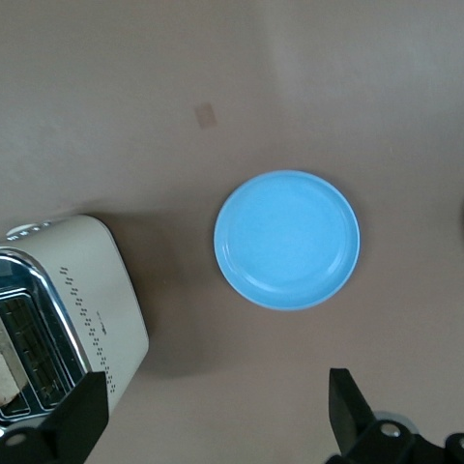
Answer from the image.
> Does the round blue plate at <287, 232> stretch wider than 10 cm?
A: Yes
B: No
A
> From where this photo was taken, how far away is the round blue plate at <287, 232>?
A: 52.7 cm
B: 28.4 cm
A
